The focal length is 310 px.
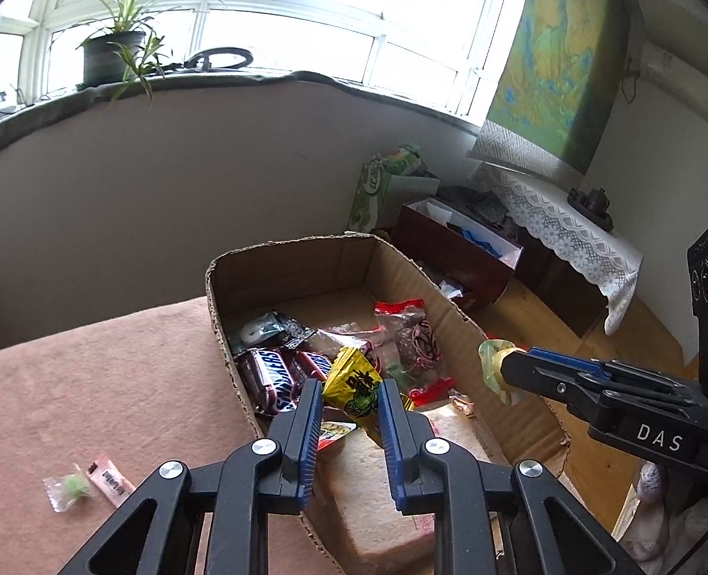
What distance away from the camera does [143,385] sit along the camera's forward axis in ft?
0.609

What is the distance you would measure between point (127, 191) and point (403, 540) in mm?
691

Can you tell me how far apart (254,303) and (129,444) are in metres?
0.162

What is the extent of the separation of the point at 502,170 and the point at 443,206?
40.8 centimetres

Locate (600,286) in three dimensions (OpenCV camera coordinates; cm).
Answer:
(78.0, -1.9, 75.2)

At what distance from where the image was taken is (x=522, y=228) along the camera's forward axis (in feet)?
3.203

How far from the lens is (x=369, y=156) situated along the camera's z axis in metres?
0.793

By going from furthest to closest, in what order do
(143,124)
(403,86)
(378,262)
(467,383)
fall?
1. (403,86)
2. (143,124)
3. (378,262)
4. (467,383)

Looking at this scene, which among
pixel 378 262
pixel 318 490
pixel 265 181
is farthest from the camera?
pixel 265 181

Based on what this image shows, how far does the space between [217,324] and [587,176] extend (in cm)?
234.4

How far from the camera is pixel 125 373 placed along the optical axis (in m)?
0.187

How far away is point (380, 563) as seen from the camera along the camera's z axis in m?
0.106

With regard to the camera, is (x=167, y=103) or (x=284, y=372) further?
(x=167, y=103)

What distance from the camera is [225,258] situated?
226mm

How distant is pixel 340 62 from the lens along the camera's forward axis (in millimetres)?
1252

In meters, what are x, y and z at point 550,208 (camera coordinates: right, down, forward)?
(0.652, -0.273, 0.858)

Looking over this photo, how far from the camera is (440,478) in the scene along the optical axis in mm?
68

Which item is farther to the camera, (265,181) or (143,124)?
(265,181)

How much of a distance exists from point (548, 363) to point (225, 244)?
28.83 inches

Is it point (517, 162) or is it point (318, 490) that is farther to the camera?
point (517, 162)

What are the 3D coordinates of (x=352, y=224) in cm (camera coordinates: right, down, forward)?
(-0.4, -18.5, 89.8)

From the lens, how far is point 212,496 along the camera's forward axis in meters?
0.061

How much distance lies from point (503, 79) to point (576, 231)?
0.550 m
